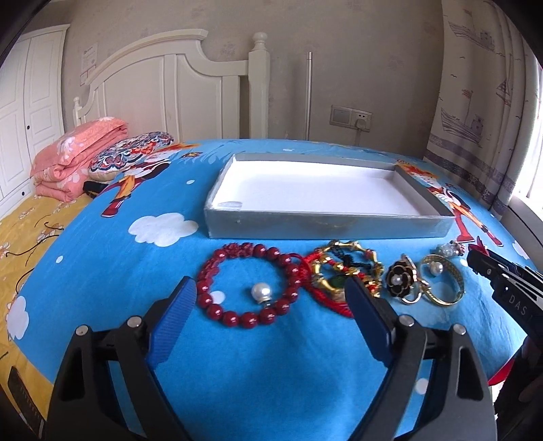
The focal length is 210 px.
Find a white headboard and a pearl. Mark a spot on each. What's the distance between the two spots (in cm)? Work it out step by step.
White headboard: at (159, 83), depth ≈ 76.5 cm
Pearl: at (261, 291), depth ≈ 14.0 cm
Offset in the image plane ≈ 92.9 cm
Depth offset = 76.5 - 14.0 = 62.5 cm
Distance = √(offset in the image plane² + depth offset²) = √(92.9² + 62.5²) = 112.0 cm
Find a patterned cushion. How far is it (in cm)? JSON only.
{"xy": [131, 150], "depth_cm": 57.0}
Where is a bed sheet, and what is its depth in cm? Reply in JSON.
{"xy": [302, 377], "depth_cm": 9.8}
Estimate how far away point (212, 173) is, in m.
0.339
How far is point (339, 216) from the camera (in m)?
0.183
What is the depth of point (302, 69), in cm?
68.6
